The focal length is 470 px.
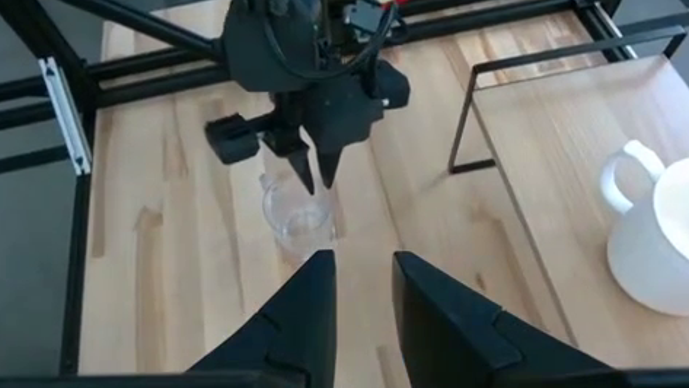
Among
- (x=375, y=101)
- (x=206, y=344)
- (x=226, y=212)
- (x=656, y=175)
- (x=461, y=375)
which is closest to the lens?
(x=461, y=375)

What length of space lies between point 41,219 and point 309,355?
1.884 metres

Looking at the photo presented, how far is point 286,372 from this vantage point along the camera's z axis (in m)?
0.056

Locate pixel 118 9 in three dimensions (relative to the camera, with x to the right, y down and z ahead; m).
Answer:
(-0.271, -0.221, 0.557)

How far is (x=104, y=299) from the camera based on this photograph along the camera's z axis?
538mm

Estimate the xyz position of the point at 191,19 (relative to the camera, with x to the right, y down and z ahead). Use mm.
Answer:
(-247, -280, 754)

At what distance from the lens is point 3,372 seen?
1.370 metres

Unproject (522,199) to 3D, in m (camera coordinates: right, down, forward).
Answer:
(0.150, 0.004, 0.405)

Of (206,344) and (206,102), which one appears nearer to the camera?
(206,344)

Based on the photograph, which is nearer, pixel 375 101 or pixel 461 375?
pixel 461 375

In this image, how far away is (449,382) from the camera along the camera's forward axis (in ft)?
0.251

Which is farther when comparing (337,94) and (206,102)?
(206,102)

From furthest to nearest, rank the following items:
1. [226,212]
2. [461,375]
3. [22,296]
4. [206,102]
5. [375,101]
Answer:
1. [22,296]
2. [206,102]
3. [226,212]
4. [375,101]
5. [461,375]

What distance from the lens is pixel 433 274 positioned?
93 millimetres

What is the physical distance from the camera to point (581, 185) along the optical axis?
0.404m

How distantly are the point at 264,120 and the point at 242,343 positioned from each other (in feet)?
1.153

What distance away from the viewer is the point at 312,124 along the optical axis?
377 mm

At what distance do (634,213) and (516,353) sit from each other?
312mm

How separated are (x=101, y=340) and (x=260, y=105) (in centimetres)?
35.5

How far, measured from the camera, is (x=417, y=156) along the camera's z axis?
60.6 centimetres

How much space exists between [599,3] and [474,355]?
77.0cm

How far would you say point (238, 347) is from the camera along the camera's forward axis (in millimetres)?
62

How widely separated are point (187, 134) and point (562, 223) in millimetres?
482
